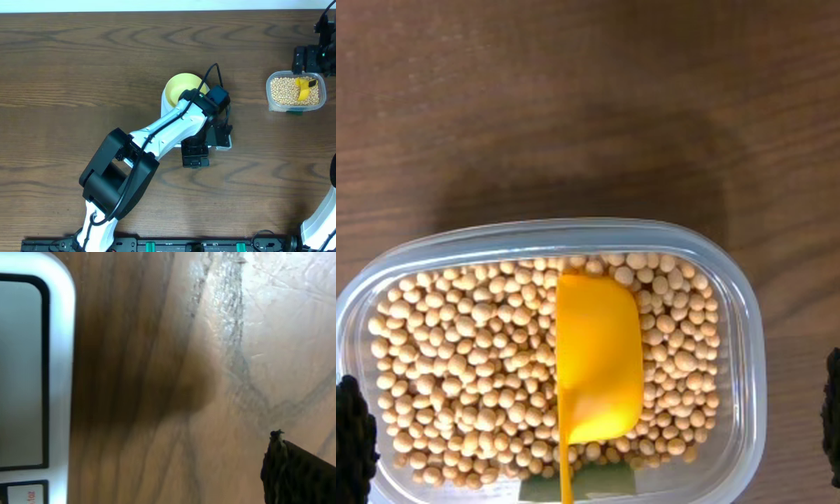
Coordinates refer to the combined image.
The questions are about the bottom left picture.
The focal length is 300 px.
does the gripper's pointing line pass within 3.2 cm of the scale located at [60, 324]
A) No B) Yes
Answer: A) No
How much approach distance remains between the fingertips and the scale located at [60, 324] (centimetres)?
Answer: 0.6 cm
